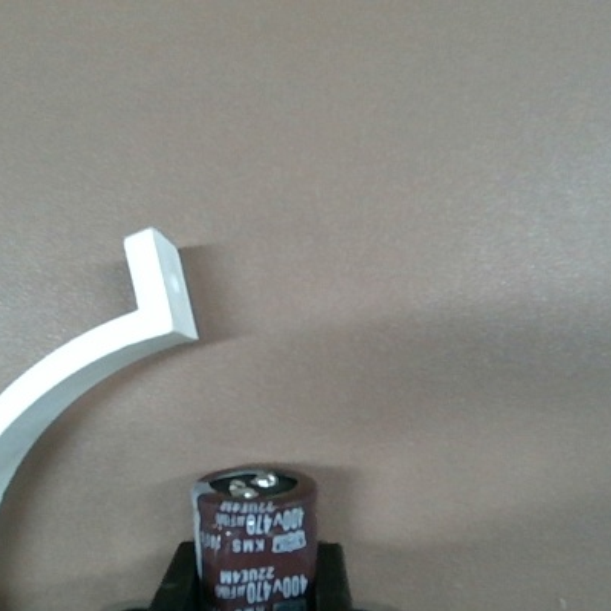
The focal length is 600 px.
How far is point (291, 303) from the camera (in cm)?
15.9
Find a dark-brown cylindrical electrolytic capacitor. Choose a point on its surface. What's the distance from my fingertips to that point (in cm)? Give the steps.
Where the fingertips would meet: pixel (258, 598), depth ≈ 16.4 cm
Dark-brown cylindrical electrolytic capacitor: pixel (254, 512), depth ≈ 13.0 cm
Ahead = object depth − fingertip depth = 13.0 − 16.4 = -3.4 cm
Right of the fingertips ≈ 0.1 cm
Down from the fingertips ≈ -3.2 cm
Distance = √(ahead² + right² + down²) = √((-3.4)² + 0.1² + (-3.2)²) = 4.7 cm
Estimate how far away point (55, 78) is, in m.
0.157
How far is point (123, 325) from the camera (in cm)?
13.5
